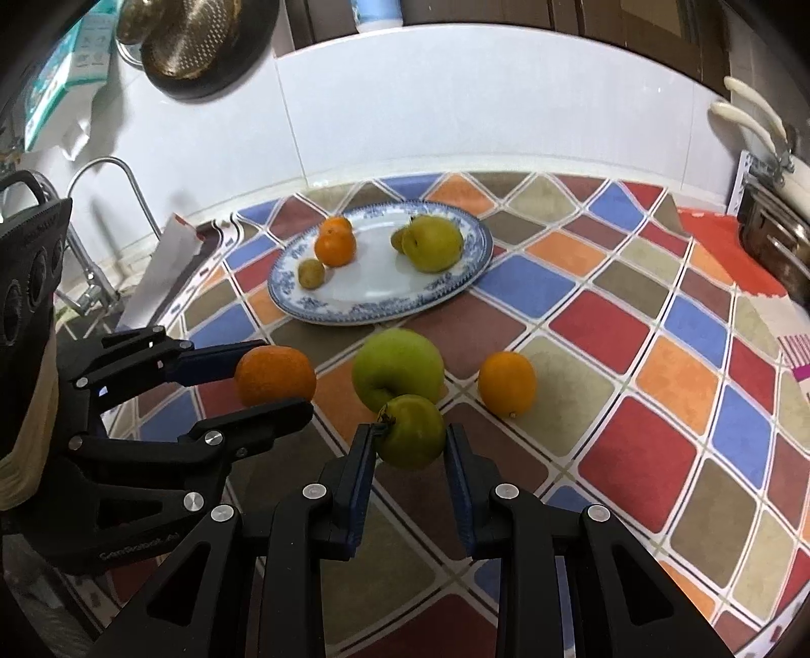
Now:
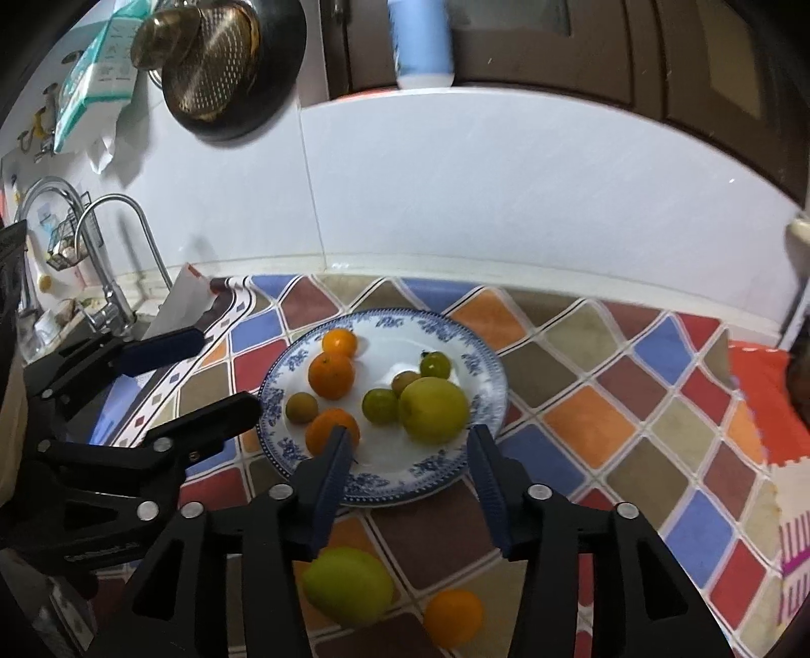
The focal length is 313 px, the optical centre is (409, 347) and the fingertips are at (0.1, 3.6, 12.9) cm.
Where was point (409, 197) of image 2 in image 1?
[377, 113]
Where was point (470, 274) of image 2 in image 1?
[436, 167]
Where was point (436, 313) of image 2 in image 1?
[414, 199]
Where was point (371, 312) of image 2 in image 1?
[357, 209]
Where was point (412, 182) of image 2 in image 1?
[378, 102]
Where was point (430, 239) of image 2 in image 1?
[398, 145]
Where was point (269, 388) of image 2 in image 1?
[277, 273]
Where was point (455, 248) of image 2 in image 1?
[421, 149]
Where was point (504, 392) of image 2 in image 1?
[487, 233]
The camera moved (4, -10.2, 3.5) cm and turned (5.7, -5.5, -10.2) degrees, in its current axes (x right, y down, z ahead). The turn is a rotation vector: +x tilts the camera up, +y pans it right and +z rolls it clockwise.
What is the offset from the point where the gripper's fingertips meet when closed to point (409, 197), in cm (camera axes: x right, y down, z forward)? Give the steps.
Match in image 1: (377, 113)
Lens distortion: too large to triangulate
Depth by eye ≈ 30.2 cm
Right of the camera ≈ 0.0 cm
Down from the camera ≈ -15.9 cm
Offset = (right, down, depth) - fingertips = (0.0, -15.9, 30.2) - (0.1, 3.6, 12.9) = (-0.1, -19.5, 17.3) cm
Would the fingertips close on that exact spot? no
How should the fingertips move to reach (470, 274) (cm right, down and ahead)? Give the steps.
Match in image 1: (436, 167)
Lens distortion: too large to triangulate
Depth by eye ≈ 33.0 cm
Right of the camera ≈ 6.6 cm
Down from the camera ≈ -8.0 cm
Offset = (right, down, depth) - fingertips = (6.6, -8.0, 33.0) - (0.1, 3.6, 12.9) = (6.5, -11.6, 20.1) cm
Would the fingertips close on that exact spot? no
